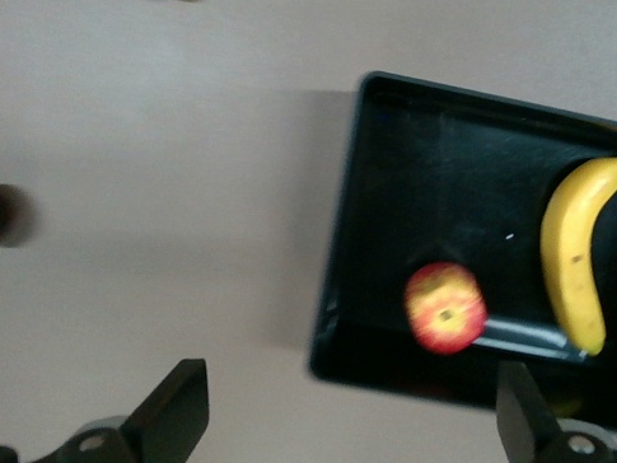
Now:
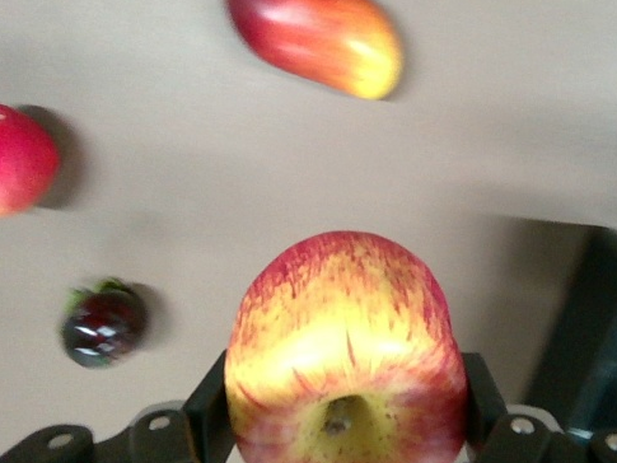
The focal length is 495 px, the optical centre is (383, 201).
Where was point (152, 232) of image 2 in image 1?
[12, 136]
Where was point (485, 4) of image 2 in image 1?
out of view
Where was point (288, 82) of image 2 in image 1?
out of view
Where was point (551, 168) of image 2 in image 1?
[335, 48]
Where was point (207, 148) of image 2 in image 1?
[52, 56]
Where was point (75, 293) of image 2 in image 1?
out of view
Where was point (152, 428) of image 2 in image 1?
on the gripper
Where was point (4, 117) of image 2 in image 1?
out of view
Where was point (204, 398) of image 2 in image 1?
on the gripper
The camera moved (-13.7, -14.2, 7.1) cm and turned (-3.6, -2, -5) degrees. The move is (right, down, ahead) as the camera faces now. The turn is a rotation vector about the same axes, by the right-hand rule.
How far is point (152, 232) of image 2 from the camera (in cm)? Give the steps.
Match in image 1: (12, 136)
Lens distortion: small
Without the rotation = (12, 136) rotated by (3.6, 2, 5) degrees = (42, 75)
Disparity in y = 75 - 232 = -157 px
Pixels from centre = 75 - 201 = -126 px
Depth = (focal length * move down - pixels from centre * move ahead) / disparity = (495 * (-14.2) - (-126) * 7.1) / (-157) = (-7029 - (-894.6)) / (-157) = -6134.4 / (-157) = 39.1 cm
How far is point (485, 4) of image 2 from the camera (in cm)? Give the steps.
Match in image 1: out of view, so can't triangulate
Depth: about 33.4 cm
